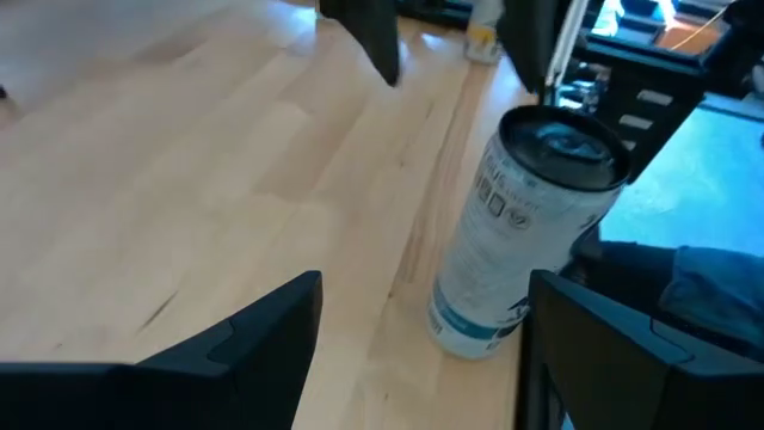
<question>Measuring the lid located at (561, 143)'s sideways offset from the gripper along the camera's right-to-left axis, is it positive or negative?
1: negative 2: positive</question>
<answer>1</answer>
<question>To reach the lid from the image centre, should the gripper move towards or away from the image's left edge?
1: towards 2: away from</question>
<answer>2</answer>
